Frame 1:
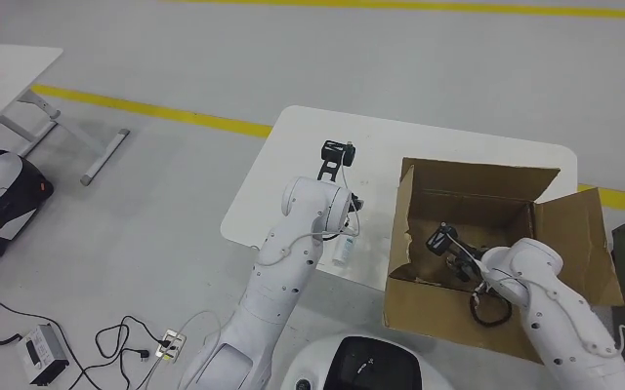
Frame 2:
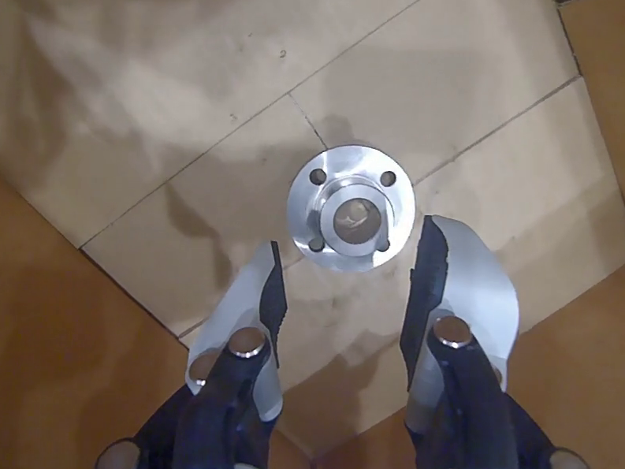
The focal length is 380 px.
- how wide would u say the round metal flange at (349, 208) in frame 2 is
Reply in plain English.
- The true width of the round metal flange at (349, 208) in frame 2 is 5.9 cm.
